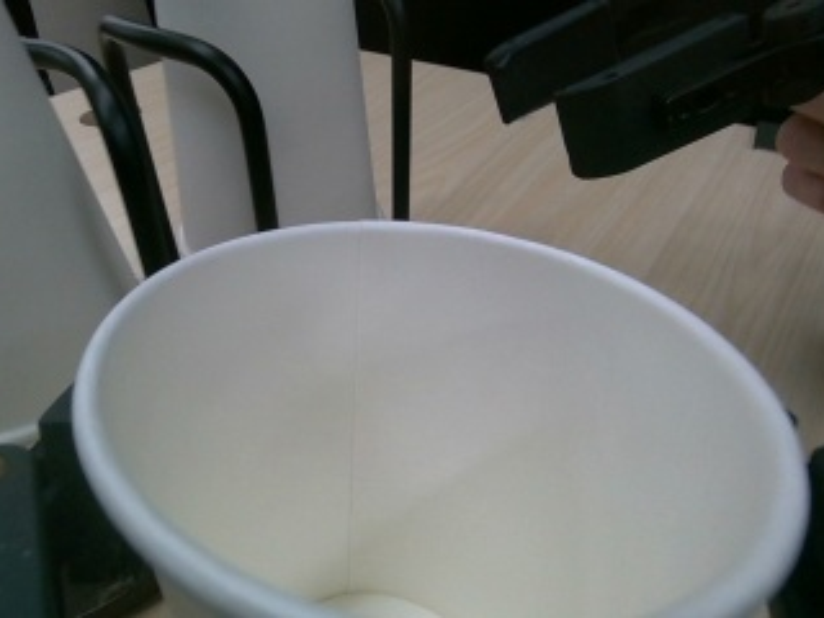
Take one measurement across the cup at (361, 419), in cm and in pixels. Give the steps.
Real size ≈ 7.7 cm
Endpoints: (73, 419), (784, 419)
Apparent size = 784 - 73 = 711 px
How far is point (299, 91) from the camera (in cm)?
15.2
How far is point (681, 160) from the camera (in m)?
0.357
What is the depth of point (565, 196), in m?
0.327
